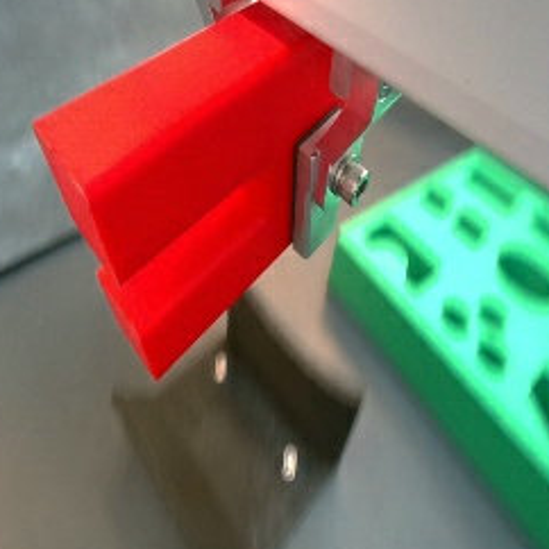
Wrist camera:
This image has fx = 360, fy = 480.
Seen from the camera, the spot at pixel column 166, row 144 lies at a depth of 8.4 centimeters.
The distance from the camera to the spot at pixel column 46, row 416 is 25.3 centimeters.
The distance between the camera and the spot at pixel column 407, row 384 comes out to 29.5 centimeters.
In this image, the depth of the spot at pixel column 466, row 144 is roughly 53.2 centimeters.
For the spot at pixel column 21, row 148 versus the spot at pixel column 516, row 55, closer to the camera is the spot at pixel column 516, row 55.
